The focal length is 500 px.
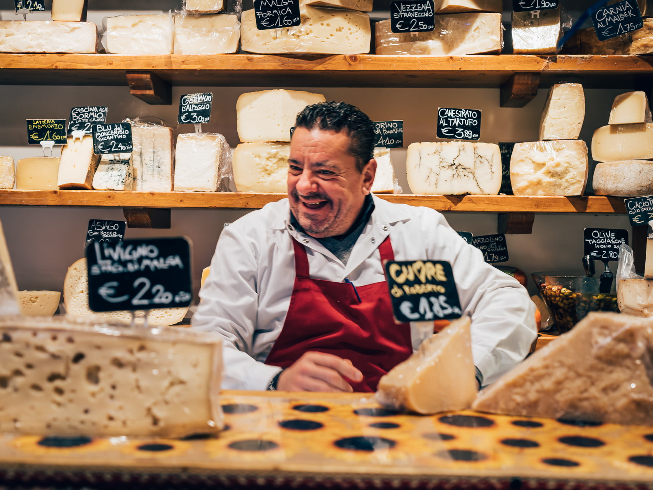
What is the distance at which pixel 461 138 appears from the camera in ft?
7.58

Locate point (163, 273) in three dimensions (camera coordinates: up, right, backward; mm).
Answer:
(-49, -282, -878)

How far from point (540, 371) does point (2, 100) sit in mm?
2974

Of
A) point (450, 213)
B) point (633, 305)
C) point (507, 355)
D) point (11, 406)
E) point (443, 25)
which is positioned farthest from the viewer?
point (450, 213)

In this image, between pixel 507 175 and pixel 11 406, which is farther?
pixel 507 175

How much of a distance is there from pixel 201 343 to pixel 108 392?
0.52ft

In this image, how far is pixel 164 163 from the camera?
2.42 meters

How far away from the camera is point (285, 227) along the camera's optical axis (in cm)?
186

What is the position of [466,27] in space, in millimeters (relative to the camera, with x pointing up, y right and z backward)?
(986, 636, -2274)

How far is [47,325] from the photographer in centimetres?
77

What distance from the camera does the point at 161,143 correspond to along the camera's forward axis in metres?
2.42

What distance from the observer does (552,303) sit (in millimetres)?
2275

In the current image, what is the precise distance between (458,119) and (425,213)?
555 mm

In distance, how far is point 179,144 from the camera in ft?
7.85

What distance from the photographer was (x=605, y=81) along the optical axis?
2484 mm

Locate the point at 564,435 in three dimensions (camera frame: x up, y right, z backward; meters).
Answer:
(-0.29, 0.36, -0.76)

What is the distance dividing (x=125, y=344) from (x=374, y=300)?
1078 millimetres

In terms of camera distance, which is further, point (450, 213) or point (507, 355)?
point (450, 213)

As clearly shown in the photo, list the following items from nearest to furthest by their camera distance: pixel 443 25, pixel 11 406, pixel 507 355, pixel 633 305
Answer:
pixel 11 406 < pixel 507 355 < pixel 633 305 < pixel 443 25

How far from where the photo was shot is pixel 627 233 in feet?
7.86

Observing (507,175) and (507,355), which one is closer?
(507,355)

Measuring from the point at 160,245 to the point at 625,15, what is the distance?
2263 mm

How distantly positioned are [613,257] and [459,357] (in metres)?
1.85
